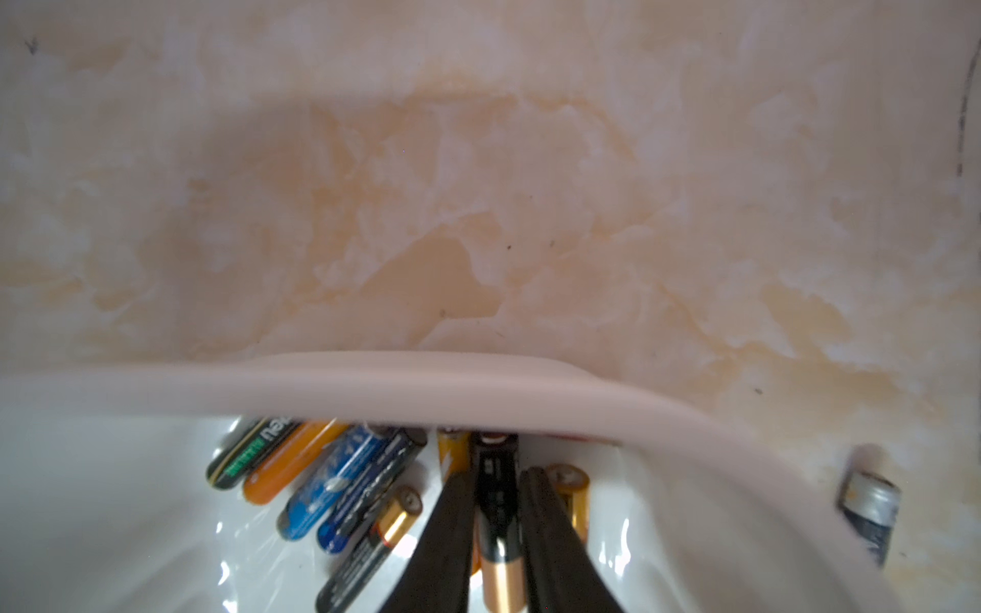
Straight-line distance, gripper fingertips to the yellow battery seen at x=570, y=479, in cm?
2.2 centimeters

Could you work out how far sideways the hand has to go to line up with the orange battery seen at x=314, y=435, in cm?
Left 5.3 centimeters

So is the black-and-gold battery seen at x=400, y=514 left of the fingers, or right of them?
Left

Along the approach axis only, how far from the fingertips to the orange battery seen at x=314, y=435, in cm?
1.1 centimeters

